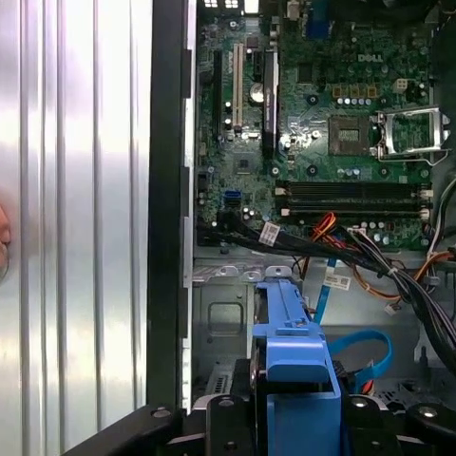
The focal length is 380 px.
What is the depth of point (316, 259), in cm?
40.5
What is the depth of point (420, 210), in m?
0.38
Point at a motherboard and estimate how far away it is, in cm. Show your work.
Position in the image: (290, 99)
Edges: (313, 225), (316, 36)
Size in pixels = √((316 − 313)² + (225 − 36)²) = 189 px
True size ≈ 20.3 cm
Depth = focal length × true size ÷ size in pixels = 380 × 20.3 ÷ 189 = 40.8 cm
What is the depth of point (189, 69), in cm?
24.1
